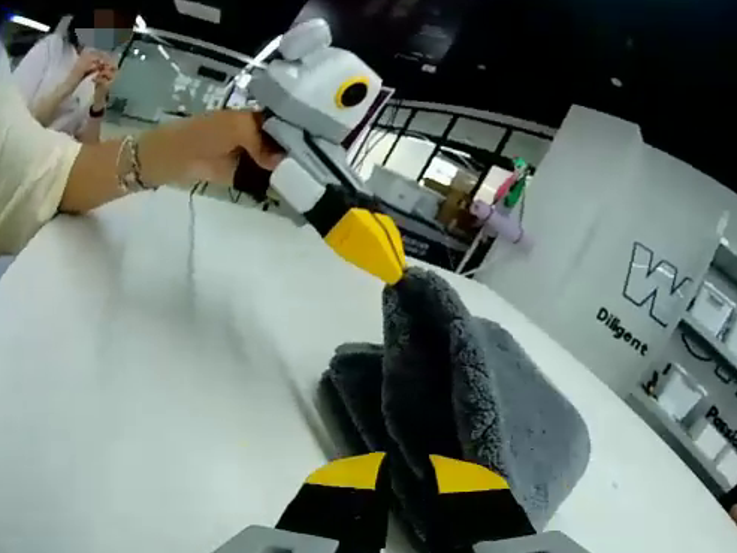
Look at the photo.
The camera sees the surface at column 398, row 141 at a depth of 515 centimetres.
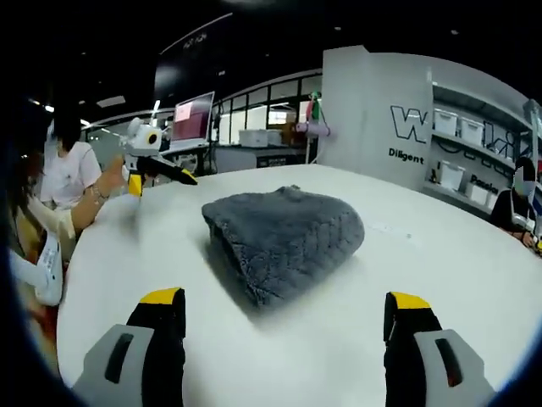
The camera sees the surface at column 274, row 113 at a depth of 404 centimetres.
